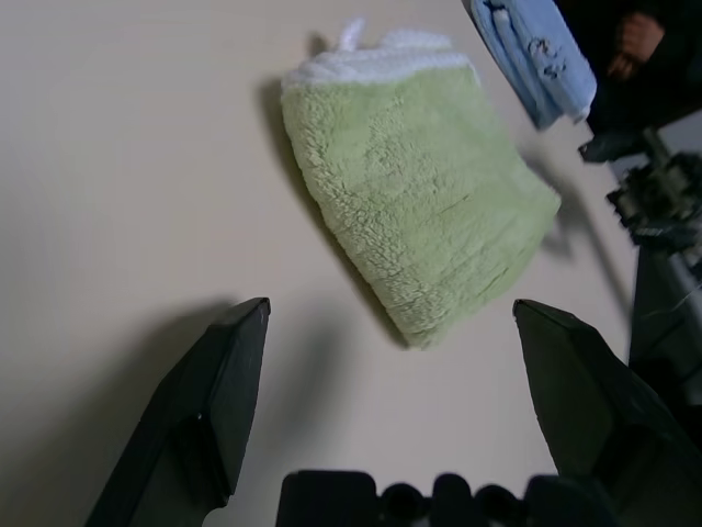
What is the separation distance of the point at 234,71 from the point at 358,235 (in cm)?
8.1

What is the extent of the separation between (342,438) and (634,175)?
30.5cm

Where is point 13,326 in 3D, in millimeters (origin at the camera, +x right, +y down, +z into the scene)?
(-76, 13, 96)

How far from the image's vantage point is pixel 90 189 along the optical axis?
115 mm

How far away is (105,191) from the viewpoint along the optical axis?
118 millimetres

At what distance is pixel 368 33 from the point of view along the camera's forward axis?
0.263m

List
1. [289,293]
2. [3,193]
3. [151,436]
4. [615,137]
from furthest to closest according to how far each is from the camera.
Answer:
[615,137] → [289,293] → [3,193] → [151,436]

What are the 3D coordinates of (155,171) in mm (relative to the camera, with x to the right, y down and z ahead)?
(-59, -29, 130)

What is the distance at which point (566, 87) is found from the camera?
0.443 m

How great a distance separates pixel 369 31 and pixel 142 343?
0.768ft

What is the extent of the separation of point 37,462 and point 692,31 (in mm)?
1197

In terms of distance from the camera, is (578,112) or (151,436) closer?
(151,436)

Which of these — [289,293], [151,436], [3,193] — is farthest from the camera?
[289,293]

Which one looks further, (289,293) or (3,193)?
(289,293)

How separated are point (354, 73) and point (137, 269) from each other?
12.2 centimetres

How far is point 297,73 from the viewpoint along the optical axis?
170 mm

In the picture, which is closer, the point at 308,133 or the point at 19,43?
the point at 19,43

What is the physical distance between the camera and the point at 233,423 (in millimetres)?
90

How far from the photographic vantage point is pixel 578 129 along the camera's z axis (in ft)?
2.082

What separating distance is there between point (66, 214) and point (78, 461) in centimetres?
6.0

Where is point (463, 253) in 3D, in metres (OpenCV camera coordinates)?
(0.053, -0.007, 0.202)

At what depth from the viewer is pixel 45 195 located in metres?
0.107

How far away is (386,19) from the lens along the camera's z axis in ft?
0.950
